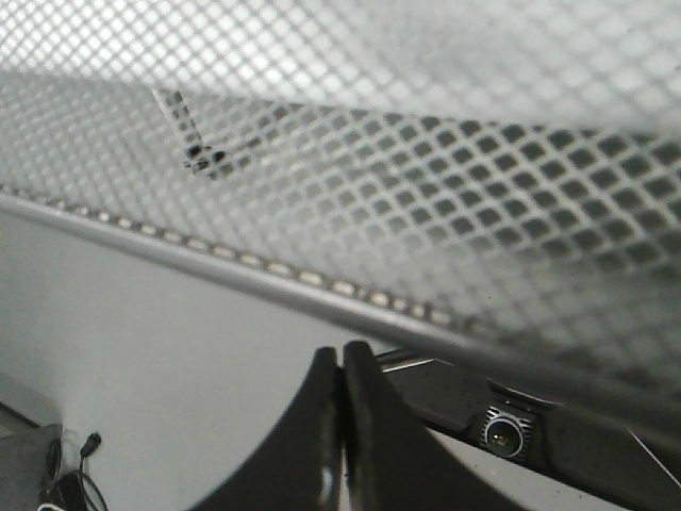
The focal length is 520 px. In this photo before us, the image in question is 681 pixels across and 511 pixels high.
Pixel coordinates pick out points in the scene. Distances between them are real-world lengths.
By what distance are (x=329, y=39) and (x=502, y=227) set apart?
9.4 centimetres

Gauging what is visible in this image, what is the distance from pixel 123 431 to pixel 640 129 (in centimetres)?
147.2

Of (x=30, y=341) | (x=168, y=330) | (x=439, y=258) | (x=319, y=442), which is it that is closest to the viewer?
(x=319, y=442)

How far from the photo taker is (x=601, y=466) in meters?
0.71

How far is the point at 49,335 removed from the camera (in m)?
1.52

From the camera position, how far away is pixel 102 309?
4.631 ft

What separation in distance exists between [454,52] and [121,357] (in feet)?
4.57

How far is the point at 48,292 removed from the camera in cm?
151.7

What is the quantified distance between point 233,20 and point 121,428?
54.79 inches

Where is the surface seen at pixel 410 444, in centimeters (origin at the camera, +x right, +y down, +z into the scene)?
(1.0, 2.9, 7.5)

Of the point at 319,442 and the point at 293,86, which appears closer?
the point at 319,442

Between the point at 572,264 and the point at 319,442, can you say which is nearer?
the point at 319,442

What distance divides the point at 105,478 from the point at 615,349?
1540 millimetres

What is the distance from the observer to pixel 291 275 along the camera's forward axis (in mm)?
198

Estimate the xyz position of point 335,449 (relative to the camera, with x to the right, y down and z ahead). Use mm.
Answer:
(0, 29, 74)

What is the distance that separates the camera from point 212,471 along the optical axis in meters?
1.24

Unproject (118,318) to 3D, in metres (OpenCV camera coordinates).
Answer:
(-0.573, 0.198, 1.383)

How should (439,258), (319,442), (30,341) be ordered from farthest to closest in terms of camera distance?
(30,341) → (439,258) → (319,442)

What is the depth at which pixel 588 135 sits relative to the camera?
162 mm

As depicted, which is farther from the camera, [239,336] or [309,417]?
[239,336]

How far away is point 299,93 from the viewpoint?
7.97 inches

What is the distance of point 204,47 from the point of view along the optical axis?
226 millimetres

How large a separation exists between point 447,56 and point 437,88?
0.035 ft
